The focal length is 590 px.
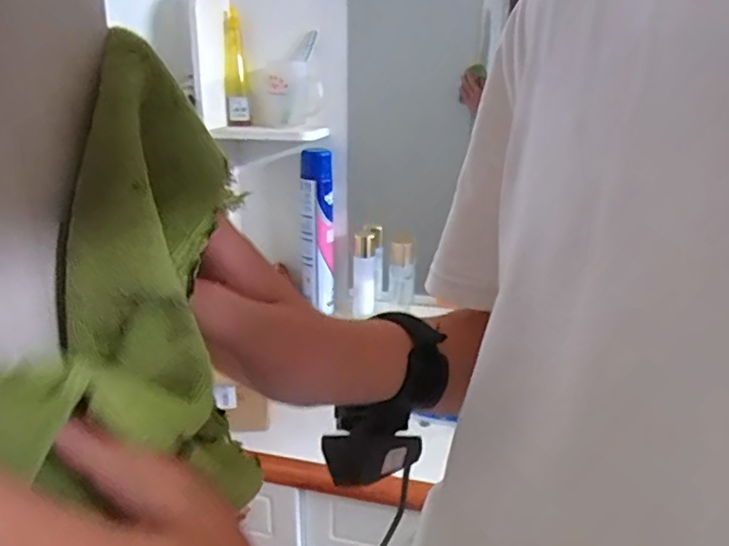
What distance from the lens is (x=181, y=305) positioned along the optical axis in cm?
19.6

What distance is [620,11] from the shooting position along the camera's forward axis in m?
0.230

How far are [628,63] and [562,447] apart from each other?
14.7 cm

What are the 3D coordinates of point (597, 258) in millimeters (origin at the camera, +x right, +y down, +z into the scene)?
(86, -6, 218)

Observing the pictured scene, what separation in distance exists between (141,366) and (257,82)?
3.059 feet

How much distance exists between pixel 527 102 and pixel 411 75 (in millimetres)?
1218

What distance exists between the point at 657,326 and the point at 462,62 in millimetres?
1562

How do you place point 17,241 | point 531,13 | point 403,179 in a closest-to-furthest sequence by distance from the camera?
point 17,241
point 531,13
point 403,179

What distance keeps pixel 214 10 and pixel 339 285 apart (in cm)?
53.6

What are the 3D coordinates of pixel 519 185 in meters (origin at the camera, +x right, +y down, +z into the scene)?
(0.076, -0.043, 0.287)

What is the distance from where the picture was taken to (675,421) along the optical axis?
0.186 metres

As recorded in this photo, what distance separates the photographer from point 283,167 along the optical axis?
3.699ft

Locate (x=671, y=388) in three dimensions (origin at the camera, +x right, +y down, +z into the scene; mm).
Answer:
(98, 37, 188)

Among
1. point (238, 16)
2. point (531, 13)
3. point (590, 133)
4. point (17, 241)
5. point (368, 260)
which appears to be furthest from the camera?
point (368, 260)

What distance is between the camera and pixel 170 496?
17.4cm

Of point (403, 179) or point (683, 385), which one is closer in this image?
point (683, 385)

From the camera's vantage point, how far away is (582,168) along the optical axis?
0.764ft

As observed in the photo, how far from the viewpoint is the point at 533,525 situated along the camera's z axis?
0.761ft

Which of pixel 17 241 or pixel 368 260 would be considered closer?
pixel 17 241

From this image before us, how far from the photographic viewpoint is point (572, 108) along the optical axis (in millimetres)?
247

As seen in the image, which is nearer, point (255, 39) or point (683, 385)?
point (683, 385)

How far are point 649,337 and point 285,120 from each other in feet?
3.145

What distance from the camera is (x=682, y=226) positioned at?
0.189m
